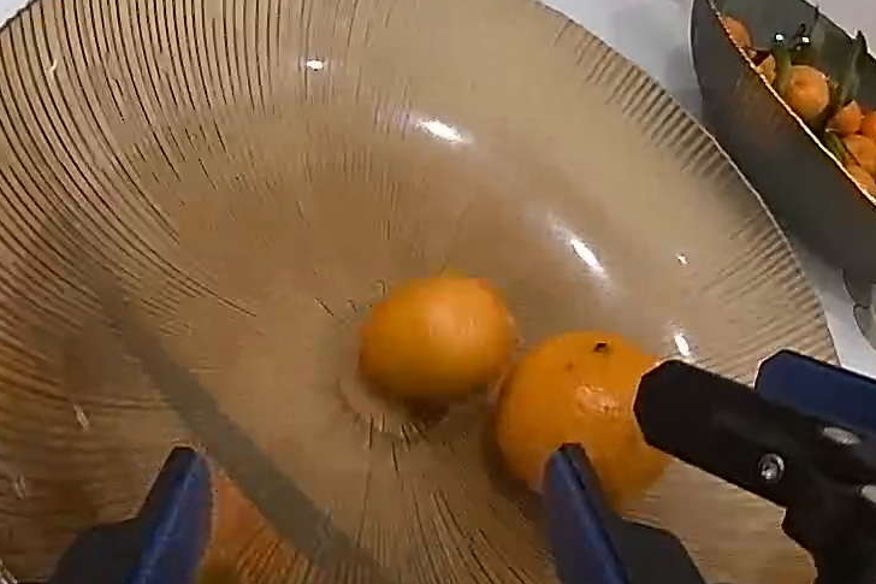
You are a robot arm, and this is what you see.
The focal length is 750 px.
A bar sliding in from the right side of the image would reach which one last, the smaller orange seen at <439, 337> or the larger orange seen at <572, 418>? the smaller orange
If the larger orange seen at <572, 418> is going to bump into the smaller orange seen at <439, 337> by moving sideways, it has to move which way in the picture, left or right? left
